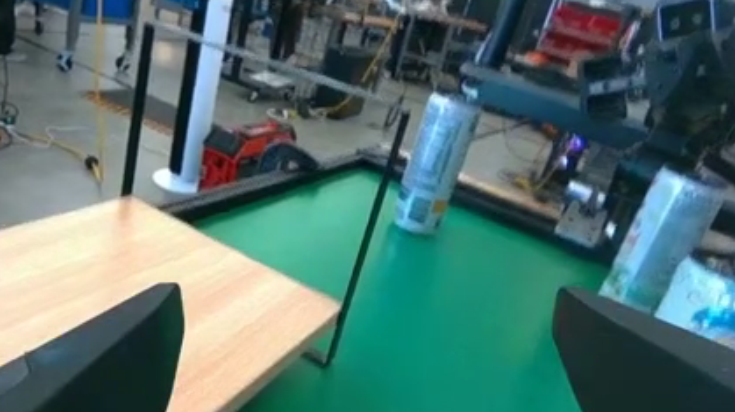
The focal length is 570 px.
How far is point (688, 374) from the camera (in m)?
0.074
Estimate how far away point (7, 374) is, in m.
0.068
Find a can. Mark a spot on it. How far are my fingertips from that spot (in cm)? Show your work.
Where the fingertips would meet: pixel (371, 310), depth: about 11.0 cm
Can: pixel (444, 137), depth: about 58.8 cm
Forward = object depth - fingertip depth = 58.8 - 11.0 = 47.8 cm
Right of the fingertips: about 12.0 cm
Down from the fingertips: about -9.6 cm
Distance = sqrt(forward^2 + right^2 + down^2) = sqrt(47.8^2 + 12.0^2 + (-9.6)^2) = 50.2 cm
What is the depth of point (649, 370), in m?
0.081
